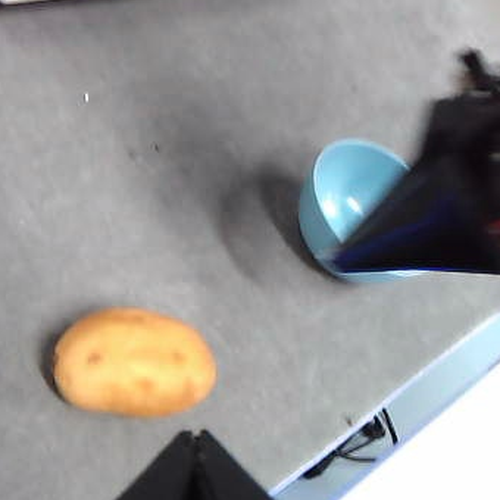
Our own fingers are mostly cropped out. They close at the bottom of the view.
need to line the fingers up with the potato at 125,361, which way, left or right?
Left.

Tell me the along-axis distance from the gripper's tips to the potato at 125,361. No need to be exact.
~24 cm.

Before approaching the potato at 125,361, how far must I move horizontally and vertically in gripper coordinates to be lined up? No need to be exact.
Left 4 cm, then down 9 cm.

